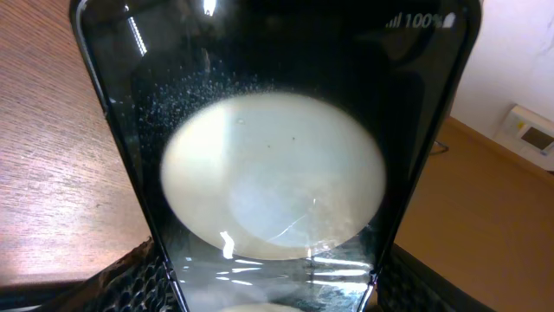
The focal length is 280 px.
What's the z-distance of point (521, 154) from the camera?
0.796 m or so.
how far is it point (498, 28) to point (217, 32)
They're about 0.692 m apart.
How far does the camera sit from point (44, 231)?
Estimated at 0.259 m.
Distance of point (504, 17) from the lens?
It's roughly 0.514 m from the lens.
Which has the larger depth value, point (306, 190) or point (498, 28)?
Point (498, 28), I'd say.
